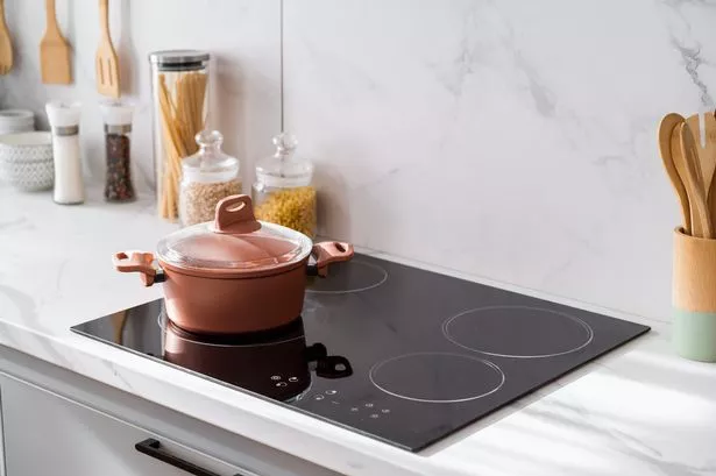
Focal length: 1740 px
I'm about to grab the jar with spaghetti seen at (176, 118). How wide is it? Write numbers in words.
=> Eight centimetres.
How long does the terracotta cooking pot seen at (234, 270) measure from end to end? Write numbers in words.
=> Thirty-one centimetres.
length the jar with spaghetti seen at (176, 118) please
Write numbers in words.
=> Twenty-seven centimetres.
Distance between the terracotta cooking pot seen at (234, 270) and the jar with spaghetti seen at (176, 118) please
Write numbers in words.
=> Sixty-two centimetres.
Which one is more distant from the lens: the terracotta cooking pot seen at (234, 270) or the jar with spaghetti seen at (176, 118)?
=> The jar with spaghetti.
